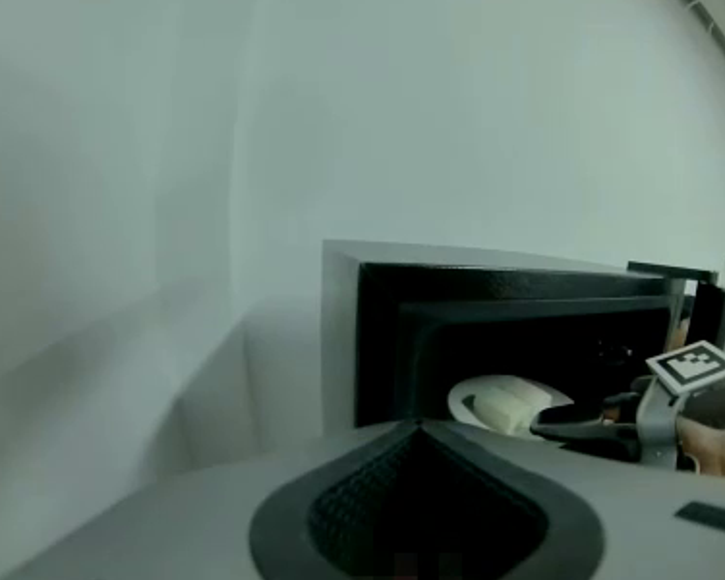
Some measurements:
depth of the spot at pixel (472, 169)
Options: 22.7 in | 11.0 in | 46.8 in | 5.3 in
22.7 in
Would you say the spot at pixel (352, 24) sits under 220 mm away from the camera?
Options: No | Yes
No
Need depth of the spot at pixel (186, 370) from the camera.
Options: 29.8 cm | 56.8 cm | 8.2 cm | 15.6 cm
56.8 cm
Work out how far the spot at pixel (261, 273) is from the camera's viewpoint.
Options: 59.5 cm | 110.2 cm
59.5 cm
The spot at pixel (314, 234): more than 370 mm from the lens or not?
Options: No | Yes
Yes
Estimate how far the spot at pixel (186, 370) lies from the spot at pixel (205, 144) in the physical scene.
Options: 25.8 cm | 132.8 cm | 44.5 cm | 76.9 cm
44.5 cm
